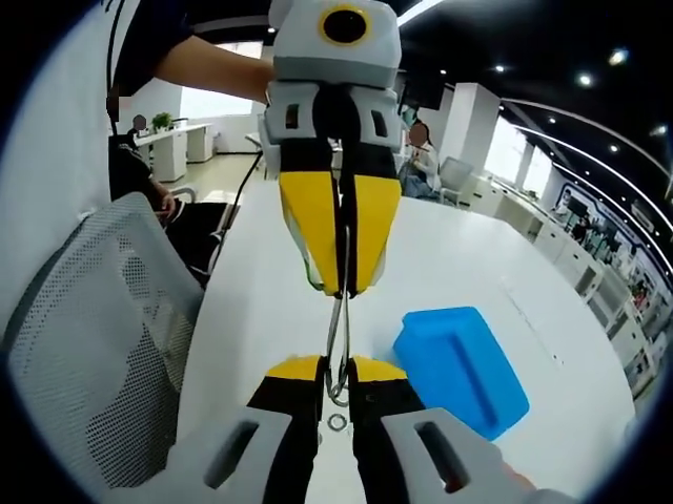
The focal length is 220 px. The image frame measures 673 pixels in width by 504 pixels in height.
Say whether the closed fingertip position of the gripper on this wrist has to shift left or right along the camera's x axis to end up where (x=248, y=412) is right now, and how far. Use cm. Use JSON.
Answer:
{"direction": "left", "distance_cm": 3.2}

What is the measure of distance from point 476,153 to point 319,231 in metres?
4.645

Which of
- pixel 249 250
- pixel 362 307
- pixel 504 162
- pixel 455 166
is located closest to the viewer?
pixel 362 307

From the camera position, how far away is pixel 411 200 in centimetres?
75.6

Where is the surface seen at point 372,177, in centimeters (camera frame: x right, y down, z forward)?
(1.5, -3.4, 9.0)

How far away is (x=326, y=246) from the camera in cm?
8.0

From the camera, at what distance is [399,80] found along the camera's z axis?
4.723 ft

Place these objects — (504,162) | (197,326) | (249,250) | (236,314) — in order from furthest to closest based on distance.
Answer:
(504,162) > (249,250) > (236,314) > (197,326)

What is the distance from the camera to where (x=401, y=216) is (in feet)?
1.946

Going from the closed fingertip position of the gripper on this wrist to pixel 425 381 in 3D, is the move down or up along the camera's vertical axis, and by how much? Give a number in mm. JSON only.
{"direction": "down", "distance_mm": 57}

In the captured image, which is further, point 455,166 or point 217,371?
point 455,166

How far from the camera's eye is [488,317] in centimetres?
32.0

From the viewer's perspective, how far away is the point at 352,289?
81 mm

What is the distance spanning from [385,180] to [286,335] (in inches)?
8.20

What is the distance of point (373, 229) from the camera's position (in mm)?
84

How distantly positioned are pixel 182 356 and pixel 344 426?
0.647 ft

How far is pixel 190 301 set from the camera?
0.779 feet

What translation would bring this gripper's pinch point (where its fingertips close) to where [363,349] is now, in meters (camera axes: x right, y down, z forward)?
(0.025, 0.045, 0.118)

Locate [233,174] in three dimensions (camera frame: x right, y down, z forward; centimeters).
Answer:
(-148.3, -117.4, 276.2)

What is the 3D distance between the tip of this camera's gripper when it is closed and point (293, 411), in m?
0.068

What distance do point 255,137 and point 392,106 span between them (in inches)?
33.50

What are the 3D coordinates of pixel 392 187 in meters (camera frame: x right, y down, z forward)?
(0.023, -0.030, 0.090)

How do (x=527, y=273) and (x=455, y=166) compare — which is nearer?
(x=527, y=273)

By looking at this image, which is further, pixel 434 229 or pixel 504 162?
pixel 504 162

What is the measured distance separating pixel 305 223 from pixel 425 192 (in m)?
2.233

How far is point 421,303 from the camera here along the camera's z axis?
0.324m

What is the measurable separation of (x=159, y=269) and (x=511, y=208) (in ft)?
11.336
